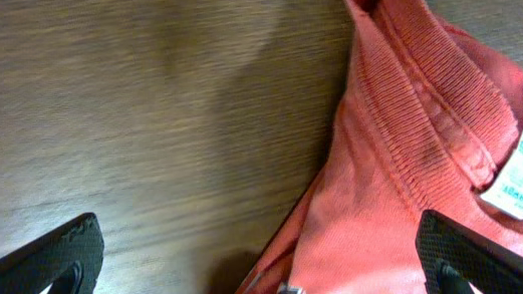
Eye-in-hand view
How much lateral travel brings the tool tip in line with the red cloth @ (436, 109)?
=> To be in line with the red cloth, the fingertips should slide 2.7 inches to the right.
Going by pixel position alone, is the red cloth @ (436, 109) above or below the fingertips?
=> In the photo, the red cloth @ (436, 109) is above the fingertips.
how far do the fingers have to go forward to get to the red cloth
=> The along-axis distance from the fingertips to the red cloth works out to 1.7 inches.
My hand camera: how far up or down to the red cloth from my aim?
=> In the gripper's frame, the red cloth's up/down displacement from the approach line is 0.7 inches up.
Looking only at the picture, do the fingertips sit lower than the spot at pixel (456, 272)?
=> No.
